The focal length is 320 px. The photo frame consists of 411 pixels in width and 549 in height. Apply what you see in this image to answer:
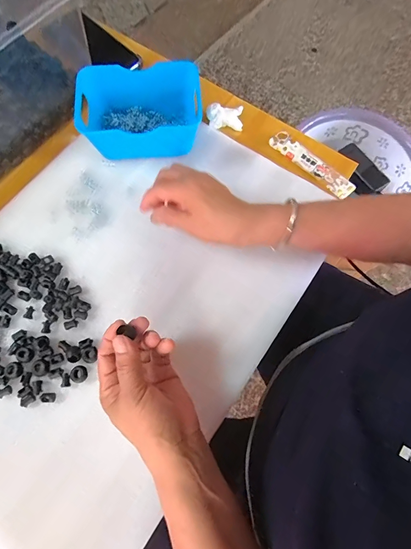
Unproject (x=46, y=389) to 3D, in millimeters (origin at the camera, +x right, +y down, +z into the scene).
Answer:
(-171, 123, 347)

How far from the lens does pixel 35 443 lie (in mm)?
331

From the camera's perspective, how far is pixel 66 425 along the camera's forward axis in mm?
340

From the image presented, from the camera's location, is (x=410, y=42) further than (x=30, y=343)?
Yes

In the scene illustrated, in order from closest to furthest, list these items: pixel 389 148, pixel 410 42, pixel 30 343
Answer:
pixel 30 343 < pixel 389 148 < pixel 410 42

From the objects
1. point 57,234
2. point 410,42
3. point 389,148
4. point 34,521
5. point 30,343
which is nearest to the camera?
point 34,521

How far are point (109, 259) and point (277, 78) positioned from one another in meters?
1.16

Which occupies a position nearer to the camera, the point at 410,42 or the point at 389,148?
the point at 389,148

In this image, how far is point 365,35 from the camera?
1369 mm

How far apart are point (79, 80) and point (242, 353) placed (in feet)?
1.29

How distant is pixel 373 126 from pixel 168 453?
0.78 metres

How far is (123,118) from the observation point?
0.44 m

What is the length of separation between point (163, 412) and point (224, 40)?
1361 millimetres

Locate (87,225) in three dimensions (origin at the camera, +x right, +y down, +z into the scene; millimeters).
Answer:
(-150, -63, 410)

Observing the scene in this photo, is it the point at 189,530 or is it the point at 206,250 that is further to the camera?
the point at 206,250

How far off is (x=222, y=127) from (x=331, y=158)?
0.537 feet

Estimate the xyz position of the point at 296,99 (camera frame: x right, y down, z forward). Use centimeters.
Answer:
(31.8, -61.2, 112.5)

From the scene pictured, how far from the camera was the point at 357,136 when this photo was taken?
754 millimetres

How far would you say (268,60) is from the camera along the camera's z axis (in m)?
1.23

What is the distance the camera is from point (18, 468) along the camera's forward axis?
31.9 cm

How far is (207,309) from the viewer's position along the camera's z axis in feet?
1.29

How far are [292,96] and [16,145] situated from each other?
101.3cm

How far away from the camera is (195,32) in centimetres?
142.7
